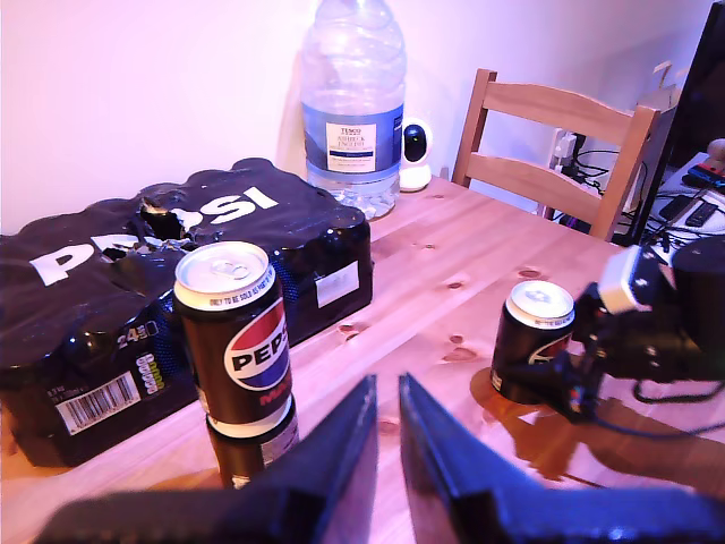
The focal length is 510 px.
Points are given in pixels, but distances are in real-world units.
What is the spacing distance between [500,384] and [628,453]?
0.413 feet

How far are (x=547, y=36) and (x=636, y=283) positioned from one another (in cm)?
97.9

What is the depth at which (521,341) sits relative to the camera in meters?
0.46

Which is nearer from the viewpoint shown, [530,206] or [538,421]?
[538,421]

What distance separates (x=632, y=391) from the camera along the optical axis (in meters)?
0.53

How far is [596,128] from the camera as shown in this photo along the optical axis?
83.2 cm

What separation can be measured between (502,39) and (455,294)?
0.68 metres

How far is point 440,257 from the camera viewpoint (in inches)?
29.02

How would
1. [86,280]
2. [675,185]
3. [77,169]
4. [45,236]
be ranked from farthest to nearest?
[675,185], [77,169], [45,236], [86,280]

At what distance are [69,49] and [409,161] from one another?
515mm

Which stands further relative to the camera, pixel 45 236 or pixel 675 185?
pixel 675 185

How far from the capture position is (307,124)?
2.490 ft

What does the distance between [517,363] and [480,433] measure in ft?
0.25

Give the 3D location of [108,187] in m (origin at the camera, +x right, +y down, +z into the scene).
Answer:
(-0.326, -0.113, 0.641)

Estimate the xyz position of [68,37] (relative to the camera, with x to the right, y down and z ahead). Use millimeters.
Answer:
(-322, -256, 547)

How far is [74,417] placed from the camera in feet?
1.42

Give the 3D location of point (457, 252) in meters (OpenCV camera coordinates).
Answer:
(0.127, -0.038, 0.749)

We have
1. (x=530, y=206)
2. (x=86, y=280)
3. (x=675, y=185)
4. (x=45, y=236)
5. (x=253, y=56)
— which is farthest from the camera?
(x=675, y=185)

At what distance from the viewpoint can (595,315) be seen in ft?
1.62

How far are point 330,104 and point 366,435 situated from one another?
26.49 inches

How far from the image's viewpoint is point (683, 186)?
1704mm

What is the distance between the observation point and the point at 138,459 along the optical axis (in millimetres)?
463
